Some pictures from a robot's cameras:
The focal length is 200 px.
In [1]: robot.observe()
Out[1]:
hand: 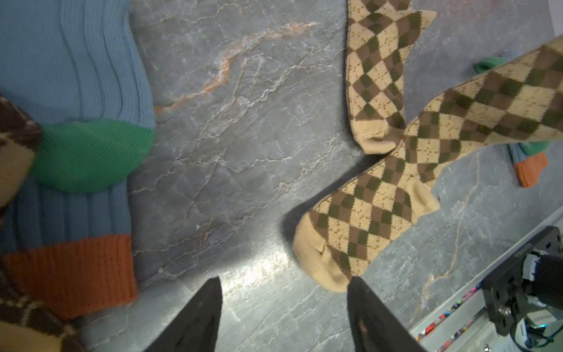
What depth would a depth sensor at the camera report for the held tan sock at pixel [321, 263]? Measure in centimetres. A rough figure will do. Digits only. 17
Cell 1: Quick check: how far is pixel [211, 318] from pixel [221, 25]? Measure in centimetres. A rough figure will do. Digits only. 18
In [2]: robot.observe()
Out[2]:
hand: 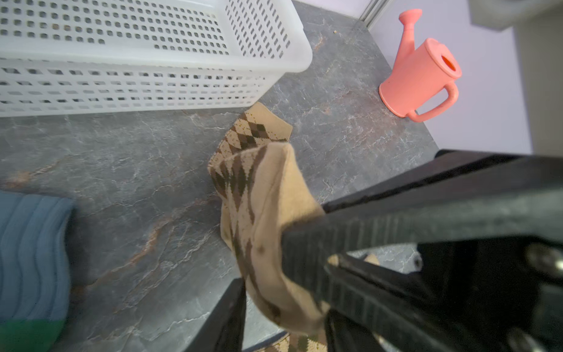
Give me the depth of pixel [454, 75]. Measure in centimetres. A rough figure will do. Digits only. 38
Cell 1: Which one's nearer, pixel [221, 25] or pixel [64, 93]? pixel [64, 93]
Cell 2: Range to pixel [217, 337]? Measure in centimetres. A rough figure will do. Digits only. 6
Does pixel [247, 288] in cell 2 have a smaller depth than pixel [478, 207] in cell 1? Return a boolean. true
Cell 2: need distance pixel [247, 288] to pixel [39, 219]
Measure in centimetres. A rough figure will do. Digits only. 17
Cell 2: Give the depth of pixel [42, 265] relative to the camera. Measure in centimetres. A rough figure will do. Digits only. 14
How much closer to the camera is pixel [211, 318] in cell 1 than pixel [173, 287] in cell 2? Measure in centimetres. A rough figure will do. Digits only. 10
